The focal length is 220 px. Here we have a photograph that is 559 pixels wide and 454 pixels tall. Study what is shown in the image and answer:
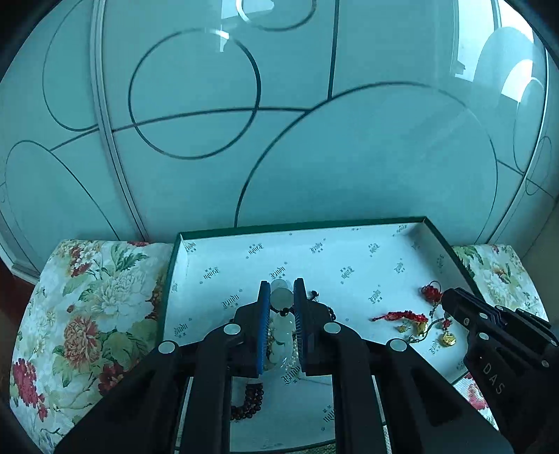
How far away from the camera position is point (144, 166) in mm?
222

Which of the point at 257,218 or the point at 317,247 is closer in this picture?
the point at 317,247

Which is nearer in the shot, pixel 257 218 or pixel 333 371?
pixel 333 371

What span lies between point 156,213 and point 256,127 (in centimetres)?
18.3

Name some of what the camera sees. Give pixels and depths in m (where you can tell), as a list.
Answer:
- green-rimmed box lid (350, 222): 0.251 m
- frosted glass panel (280, 139)

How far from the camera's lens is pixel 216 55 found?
0.490 feet

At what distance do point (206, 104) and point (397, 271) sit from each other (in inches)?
11.20

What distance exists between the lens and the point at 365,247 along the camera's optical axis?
25.8 cm

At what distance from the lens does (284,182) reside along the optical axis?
24.8 centimetres

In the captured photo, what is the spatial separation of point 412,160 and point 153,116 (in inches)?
12.23

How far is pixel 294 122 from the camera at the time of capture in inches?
7.93

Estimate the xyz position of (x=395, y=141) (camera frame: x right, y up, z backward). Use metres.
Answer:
(0.134, 0.101, -0.210)

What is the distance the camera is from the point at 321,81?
0.171 m

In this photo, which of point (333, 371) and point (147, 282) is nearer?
point (333, 371)

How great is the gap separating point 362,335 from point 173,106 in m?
0.296

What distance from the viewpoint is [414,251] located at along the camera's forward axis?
254mm

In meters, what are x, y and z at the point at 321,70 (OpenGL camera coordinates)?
(0.039, 0.151, -0.164)

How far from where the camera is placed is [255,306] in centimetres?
9.5
